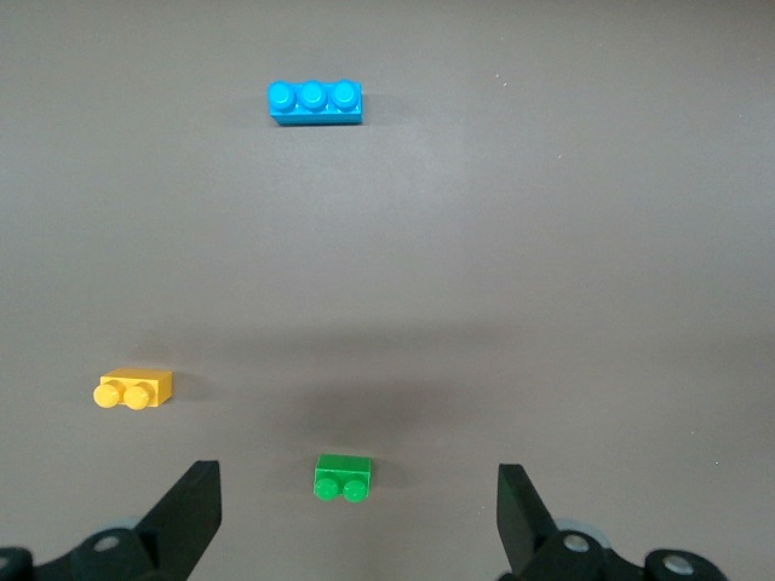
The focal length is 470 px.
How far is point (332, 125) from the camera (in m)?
0.516
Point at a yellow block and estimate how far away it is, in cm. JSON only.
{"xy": [135, 387], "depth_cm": 49.5}
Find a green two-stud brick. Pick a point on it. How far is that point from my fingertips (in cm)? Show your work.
Where the fingertips would meet: pixel (361, 473), depth ≈ 16.4 cm
Green two-stud brick: pixel (342, 476), depth ≈ 53.0 cm
Forward = object depth - fingertip depth = 53.0 - 16.4 = 36.6 cm
Right of the fingertips ≈ -4.5 cm
Down from the fingertips ≈ 14.2 cm
Straight-line distance = √(forward² + right² + down²) = √(36.6² + (-4.5)² + 14.2²) = 39.5 cm
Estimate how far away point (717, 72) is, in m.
0.522
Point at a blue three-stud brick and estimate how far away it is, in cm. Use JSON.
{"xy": [315, 102], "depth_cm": 46.2}
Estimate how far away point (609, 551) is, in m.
0.106
